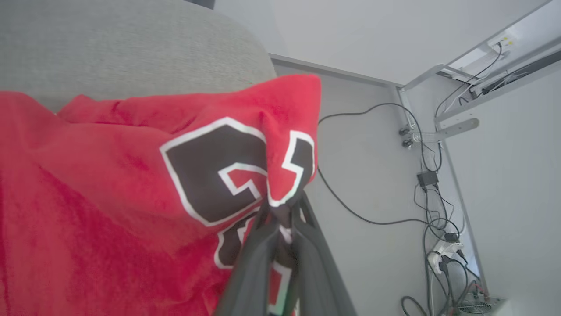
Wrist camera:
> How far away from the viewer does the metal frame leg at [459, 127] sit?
1074 millimetres.
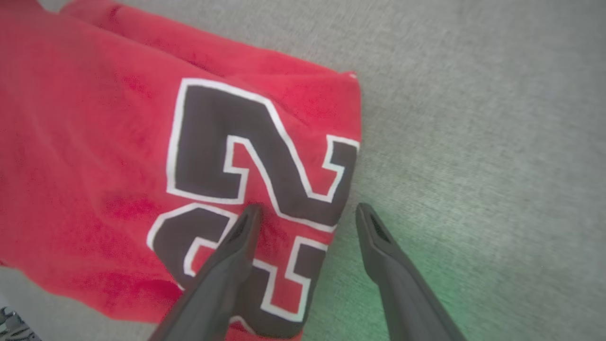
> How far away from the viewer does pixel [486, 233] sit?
102 millimetres.
